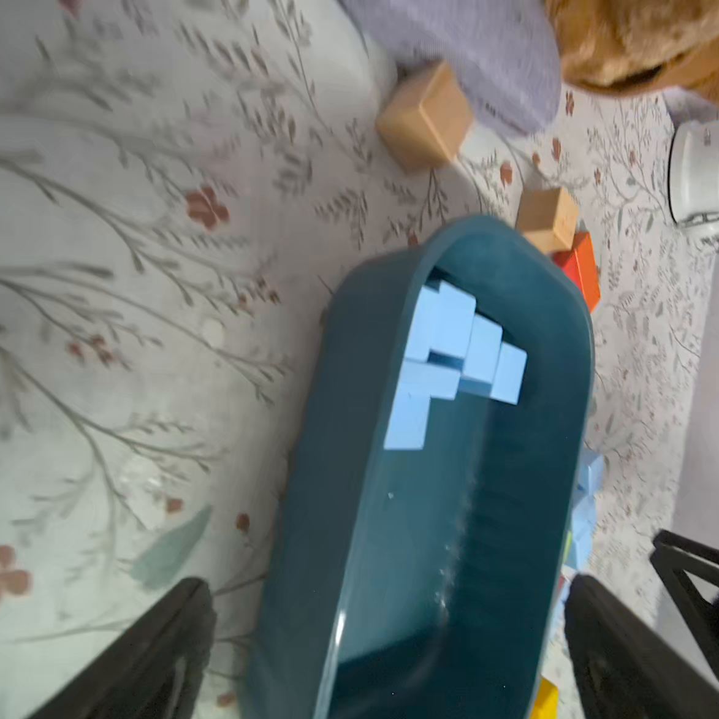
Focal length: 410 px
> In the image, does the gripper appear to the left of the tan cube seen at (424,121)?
yep
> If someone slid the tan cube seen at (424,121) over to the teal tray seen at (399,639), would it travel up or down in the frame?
down
